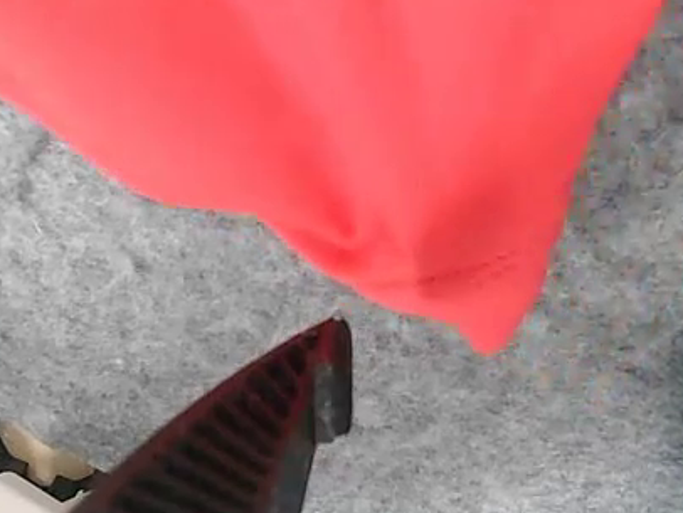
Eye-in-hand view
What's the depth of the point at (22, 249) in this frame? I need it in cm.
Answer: 20.5 cm, roughly.
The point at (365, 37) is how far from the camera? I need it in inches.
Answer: The camera is 5.7 in from the point at (365, 37).
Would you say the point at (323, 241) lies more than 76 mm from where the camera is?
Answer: Yes.
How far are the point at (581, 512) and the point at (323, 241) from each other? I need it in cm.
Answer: I get 11.6 cm.
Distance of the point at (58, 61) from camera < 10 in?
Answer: Yes.
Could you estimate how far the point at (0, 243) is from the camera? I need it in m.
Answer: Around 0.206 m.
